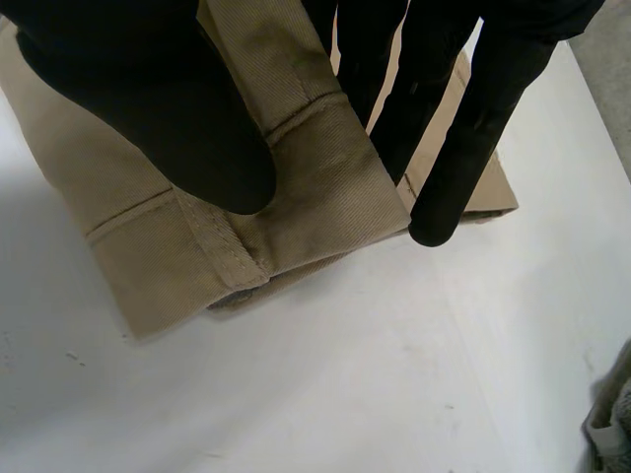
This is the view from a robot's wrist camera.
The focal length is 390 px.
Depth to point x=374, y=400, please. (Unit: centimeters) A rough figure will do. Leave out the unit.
19
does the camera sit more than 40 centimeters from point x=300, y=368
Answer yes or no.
no
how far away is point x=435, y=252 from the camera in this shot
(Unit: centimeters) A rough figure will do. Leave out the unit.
26
